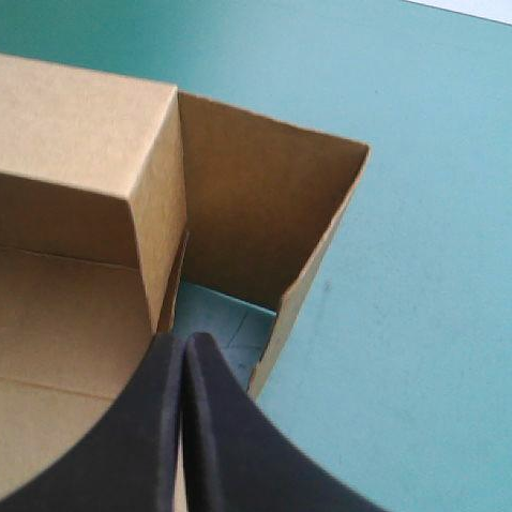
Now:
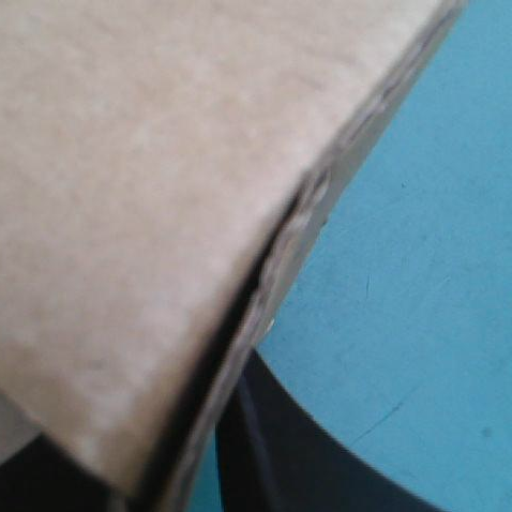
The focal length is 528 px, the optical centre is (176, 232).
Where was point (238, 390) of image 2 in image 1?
on the gripper
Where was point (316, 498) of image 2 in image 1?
on the gripper
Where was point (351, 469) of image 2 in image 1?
on the gripper
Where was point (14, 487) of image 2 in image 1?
on the gripper
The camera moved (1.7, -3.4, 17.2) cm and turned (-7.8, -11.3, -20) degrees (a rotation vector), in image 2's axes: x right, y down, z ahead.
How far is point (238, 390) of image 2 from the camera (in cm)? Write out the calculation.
Same point in image 1: it moves with the camera, so can't triangulate
Depth ≈ 9.4 cm
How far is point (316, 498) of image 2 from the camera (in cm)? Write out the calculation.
Same point in image 1: it moves with the camera, so can't triangulate
Depth ≈ 6.2 cm
